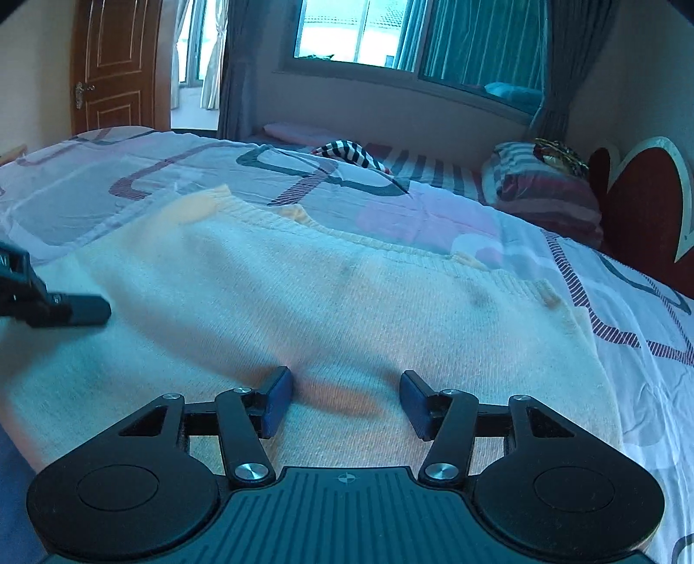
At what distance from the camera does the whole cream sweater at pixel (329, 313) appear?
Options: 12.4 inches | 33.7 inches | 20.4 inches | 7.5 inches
7.5 inches
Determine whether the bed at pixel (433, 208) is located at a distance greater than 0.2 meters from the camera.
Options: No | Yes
Yes
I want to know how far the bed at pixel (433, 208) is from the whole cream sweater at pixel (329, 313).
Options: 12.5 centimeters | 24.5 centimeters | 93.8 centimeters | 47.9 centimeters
24.5 centimeters
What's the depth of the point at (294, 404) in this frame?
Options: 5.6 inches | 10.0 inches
5.6 inches
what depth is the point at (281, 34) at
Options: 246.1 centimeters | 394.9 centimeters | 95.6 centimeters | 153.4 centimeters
153.4 centimeters
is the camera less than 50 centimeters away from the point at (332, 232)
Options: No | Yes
Yes
